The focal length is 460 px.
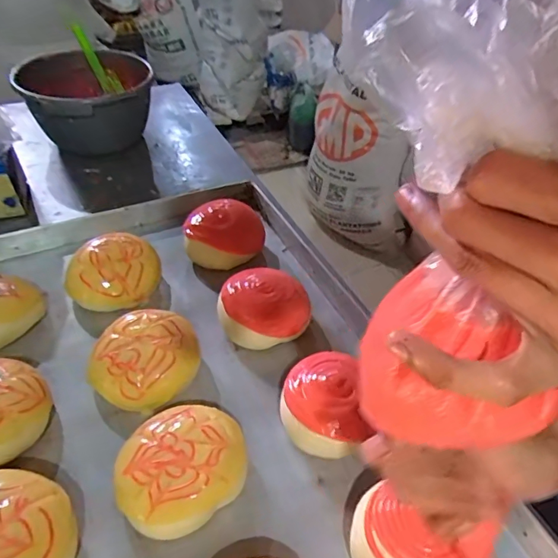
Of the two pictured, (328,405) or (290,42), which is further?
(290,42)

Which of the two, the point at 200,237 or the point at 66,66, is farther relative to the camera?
the point at 66,66

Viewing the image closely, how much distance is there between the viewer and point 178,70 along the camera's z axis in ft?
6.87

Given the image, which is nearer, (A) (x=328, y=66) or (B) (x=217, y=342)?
(B) (x=217, y=342)

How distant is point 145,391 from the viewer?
403 mm

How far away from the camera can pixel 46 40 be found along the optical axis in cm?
119.5

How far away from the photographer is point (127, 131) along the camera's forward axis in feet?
2.23

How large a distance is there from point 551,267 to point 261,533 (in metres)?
0.31

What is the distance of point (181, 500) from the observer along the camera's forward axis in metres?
0.33

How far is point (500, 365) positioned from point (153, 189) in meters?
0.58

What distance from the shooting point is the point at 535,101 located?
13.8cm

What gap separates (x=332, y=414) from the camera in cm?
37.8

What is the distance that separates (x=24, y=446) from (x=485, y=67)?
0.41 meters

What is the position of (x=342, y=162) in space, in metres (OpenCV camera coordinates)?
(0.217, -0.399, 1.563)

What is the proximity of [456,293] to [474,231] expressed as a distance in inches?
1.32

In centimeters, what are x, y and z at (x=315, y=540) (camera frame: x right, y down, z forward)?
(2.8, 20.2, 35.4)

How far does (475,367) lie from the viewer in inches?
5.82

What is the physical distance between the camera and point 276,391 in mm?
449

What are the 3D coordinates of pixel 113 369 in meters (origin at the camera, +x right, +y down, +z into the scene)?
(-0.145, 0.079, 0.405)

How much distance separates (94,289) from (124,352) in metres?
0.10

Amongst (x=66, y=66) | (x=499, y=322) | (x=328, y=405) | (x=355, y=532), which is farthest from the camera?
(x=66, y=66)

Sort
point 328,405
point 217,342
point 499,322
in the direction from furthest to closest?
point 217,342
point 328,405
point 499,322

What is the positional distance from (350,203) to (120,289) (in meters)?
1.30
